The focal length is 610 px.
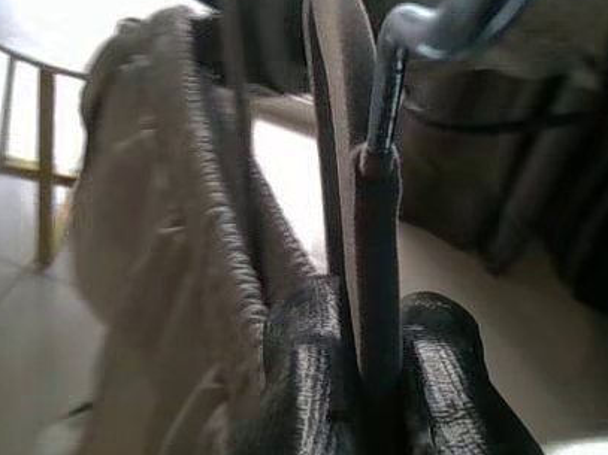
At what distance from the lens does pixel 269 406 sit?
0.067 m

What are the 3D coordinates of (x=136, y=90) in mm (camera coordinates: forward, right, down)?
(304, -83, -68)

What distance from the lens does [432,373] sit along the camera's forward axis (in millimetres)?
69

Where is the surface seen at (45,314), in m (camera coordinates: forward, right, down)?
(1.034, -0.435, 0.146)

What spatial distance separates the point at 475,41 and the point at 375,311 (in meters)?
0.038

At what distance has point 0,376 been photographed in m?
0.944

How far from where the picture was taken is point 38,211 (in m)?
1.134

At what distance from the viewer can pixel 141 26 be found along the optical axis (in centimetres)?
32.1

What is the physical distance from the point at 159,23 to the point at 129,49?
2.4 cm

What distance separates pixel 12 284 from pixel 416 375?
1123 millimetres

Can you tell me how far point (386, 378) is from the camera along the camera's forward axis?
2.86 inches

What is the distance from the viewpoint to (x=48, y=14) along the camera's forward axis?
0.824 metres

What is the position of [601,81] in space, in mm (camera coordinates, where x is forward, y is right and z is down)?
(235, 116, -57)

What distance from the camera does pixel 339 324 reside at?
0.252ft

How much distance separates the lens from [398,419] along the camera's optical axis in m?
0.069
